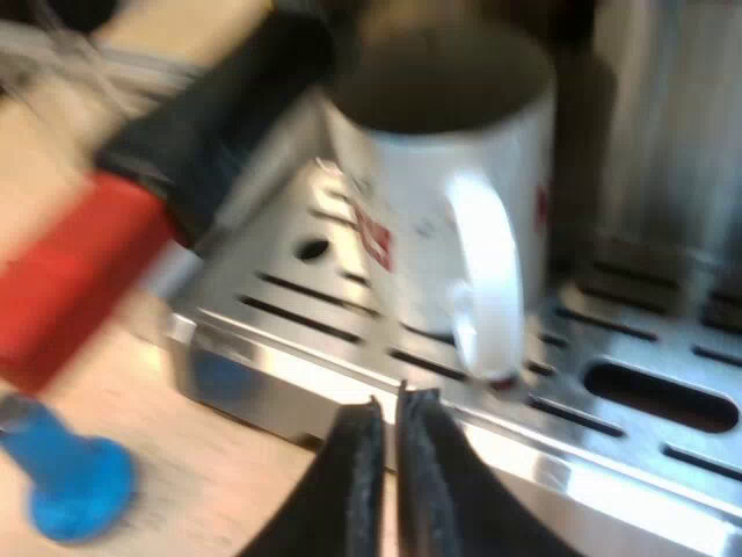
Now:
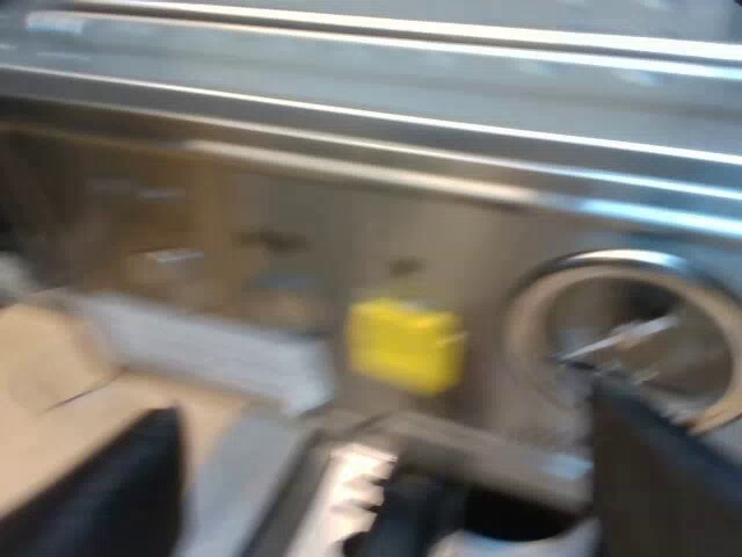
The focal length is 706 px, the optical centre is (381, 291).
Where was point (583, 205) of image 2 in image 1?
out of view
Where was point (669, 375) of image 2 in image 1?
out of view
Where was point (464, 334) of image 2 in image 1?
out of view
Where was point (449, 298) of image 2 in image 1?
out of view
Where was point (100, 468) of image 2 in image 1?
on the gripper
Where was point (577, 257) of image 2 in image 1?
out of view
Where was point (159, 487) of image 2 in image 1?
on the gripper
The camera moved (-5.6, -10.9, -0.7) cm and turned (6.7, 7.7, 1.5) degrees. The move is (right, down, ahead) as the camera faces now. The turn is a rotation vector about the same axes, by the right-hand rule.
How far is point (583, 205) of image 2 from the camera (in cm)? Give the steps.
Same point in image 1: out of view, so can't triangulate
Estimated depth: about 12.3 cm
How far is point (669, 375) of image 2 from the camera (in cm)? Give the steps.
Same point in image 1: out of view, so can't triangulate
Estimated depth: about 14.3 cm
